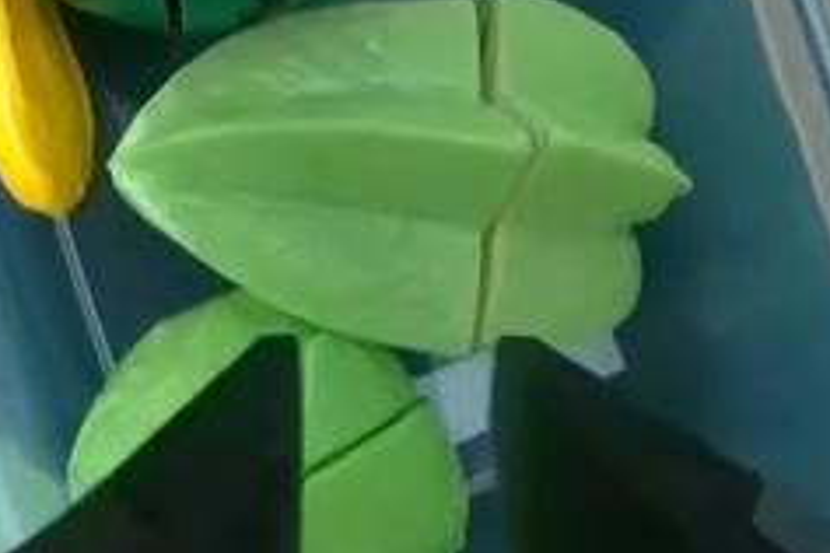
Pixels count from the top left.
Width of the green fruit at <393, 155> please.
About 1.8 inches across.
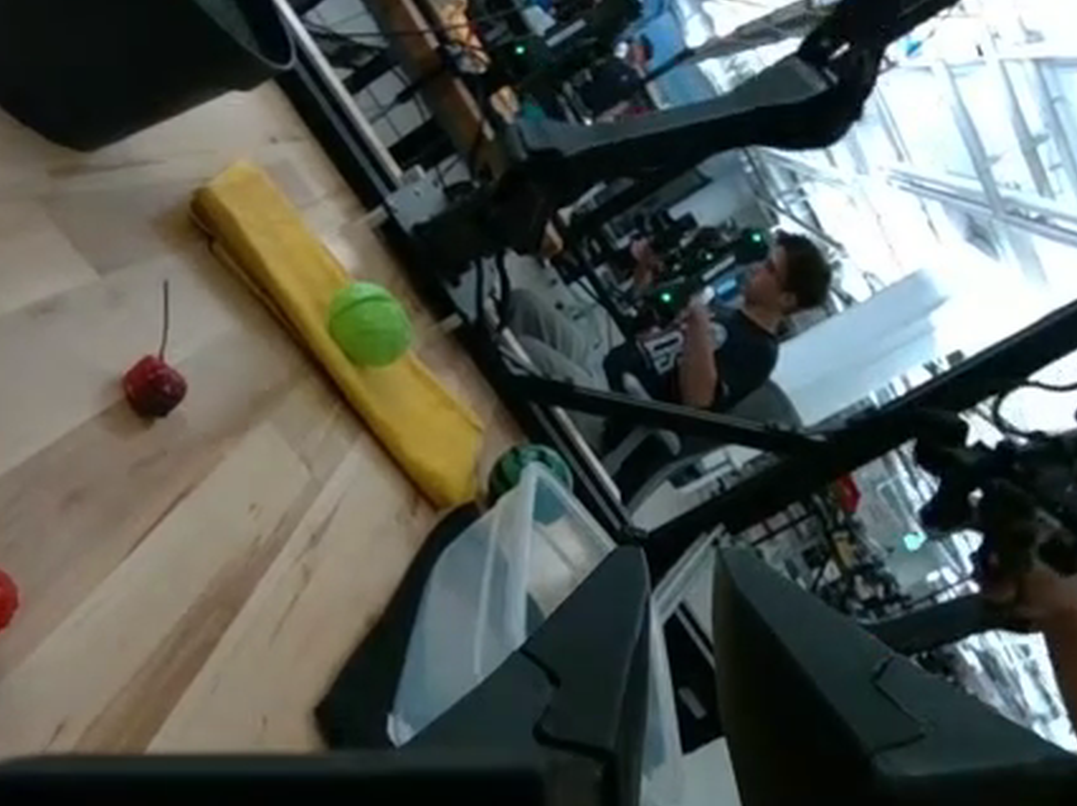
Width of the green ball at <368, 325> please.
About 1.8 inches across.
